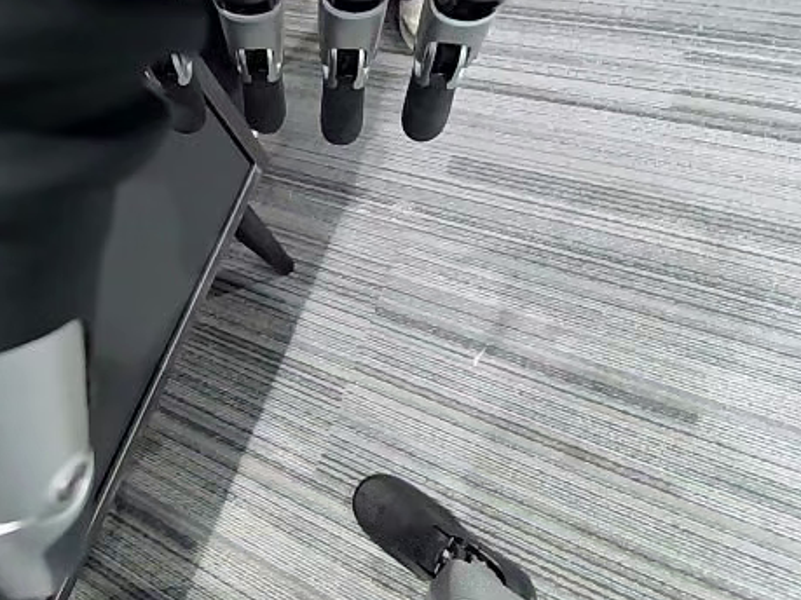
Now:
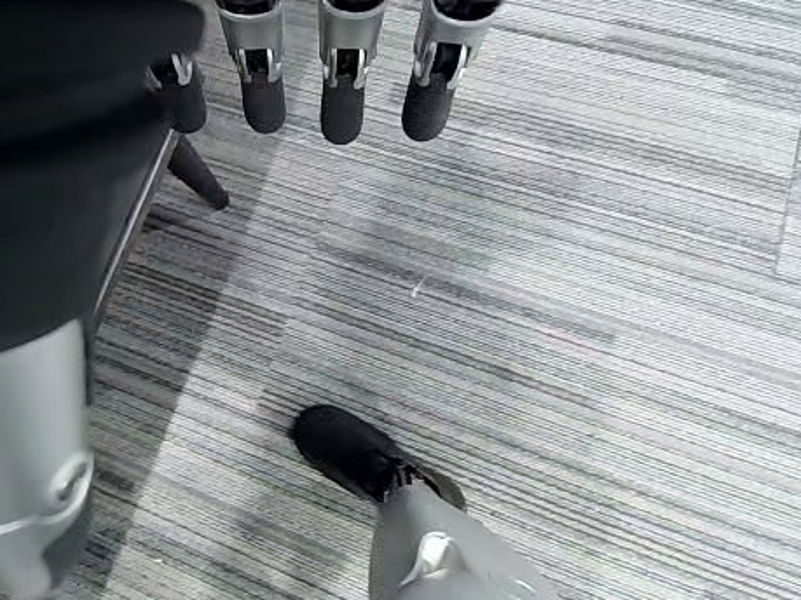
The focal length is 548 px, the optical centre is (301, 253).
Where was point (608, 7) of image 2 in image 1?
[670, 78]
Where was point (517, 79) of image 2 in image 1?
[577, 149]
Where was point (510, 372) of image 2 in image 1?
[582, 451]
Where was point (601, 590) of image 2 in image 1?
out of view
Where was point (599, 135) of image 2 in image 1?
[668, 203]
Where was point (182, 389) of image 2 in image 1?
[244, 449]
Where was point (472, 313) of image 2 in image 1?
[538, 385]
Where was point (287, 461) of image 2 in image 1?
[345, 531]
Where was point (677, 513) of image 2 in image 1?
out of view
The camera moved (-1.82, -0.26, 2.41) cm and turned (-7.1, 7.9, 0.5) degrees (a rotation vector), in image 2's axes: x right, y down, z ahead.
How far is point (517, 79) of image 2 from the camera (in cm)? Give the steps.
Same point in image 1: (577, 149)
Lens distortion: small
Corrected for the turn = (577, 149) rotated by (7.1, -7.9, -0.5) degrees = (494, 83)
Shift in x = 494 − 517 = -23 px
Pixels from centre = 494 − 301 = 193 px
Depth = (focal length × move right − pixels from centre × move ahead) ÷ shift = (548 × (-1.82) − 193 × 2.41) ÷ (-23) = (-997.36 − 465.13) ÷ (-23) = -1462.49 ÷ (-23) = 63.6 cm
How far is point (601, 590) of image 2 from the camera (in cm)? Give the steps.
Same point in image 1: out of view, so can't triangulate
Depth ≈ 51.2 cm
